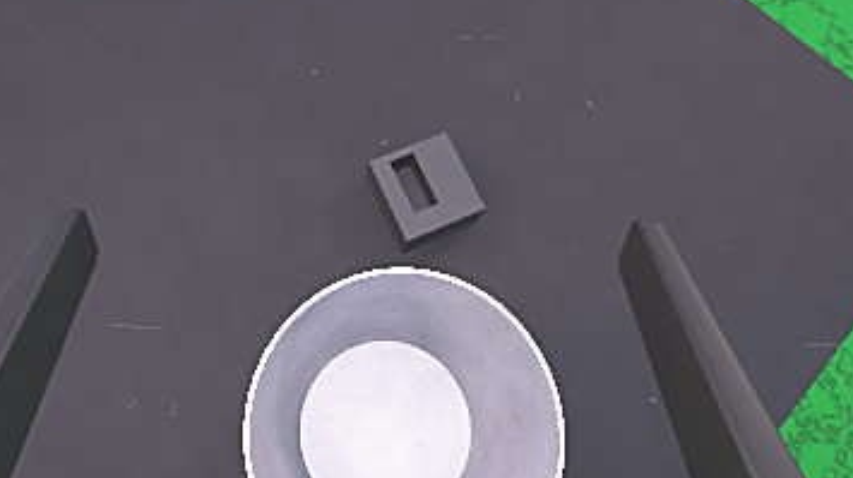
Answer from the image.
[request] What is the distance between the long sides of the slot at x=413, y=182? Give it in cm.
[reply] Approx. 2 centimeters
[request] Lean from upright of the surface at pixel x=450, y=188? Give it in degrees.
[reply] Approx. 89°
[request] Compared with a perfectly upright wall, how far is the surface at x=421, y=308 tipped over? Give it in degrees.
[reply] Approx. 9°
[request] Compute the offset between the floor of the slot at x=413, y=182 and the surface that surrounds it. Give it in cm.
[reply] Approx. 3 centimeters
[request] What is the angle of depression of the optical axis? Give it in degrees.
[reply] Approx. 72°
